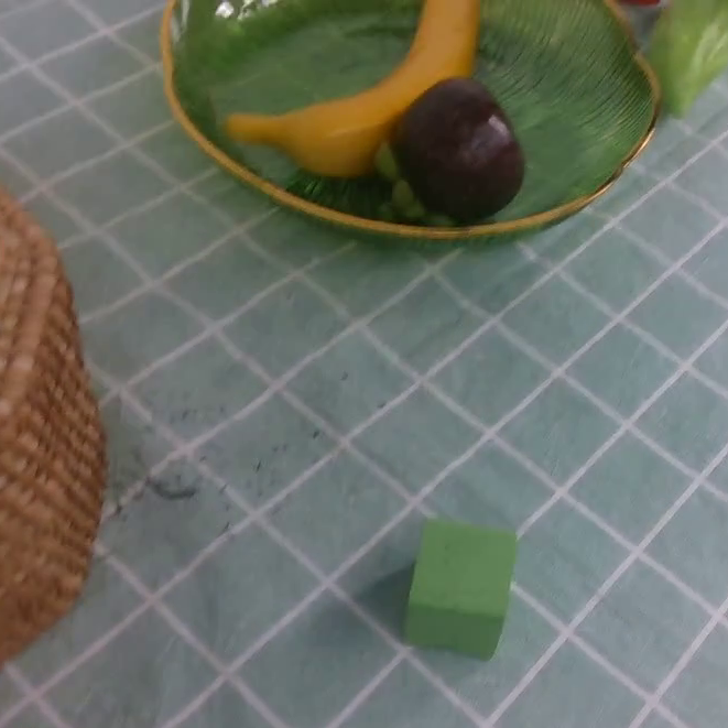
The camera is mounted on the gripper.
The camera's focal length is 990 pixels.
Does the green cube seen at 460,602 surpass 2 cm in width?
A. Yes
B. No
A
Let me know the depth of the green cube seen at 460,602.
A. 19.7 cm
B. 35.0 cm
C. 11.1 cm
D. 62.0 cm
B
